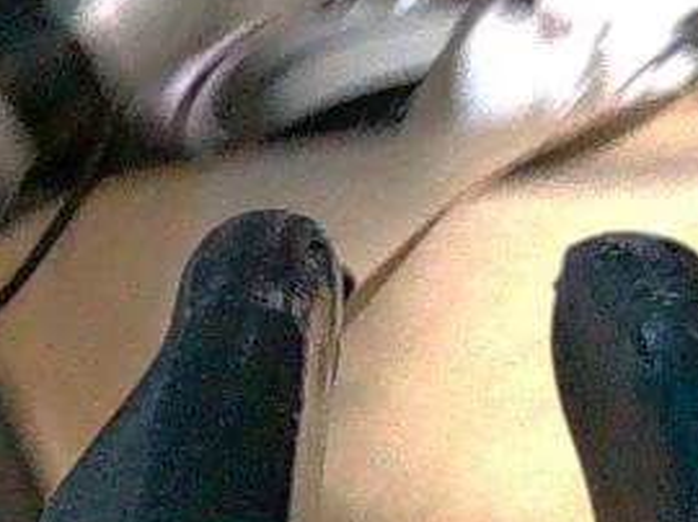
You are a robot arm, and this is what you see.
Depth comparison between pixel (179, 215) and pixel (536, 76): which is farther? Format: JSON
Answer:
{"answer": "pixel (536, 76)"}
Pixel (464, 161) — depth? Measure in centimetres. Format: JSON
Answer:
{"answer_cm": 38.4}
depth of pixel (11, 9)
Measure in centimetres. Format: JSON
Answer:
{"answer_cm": 33.7}
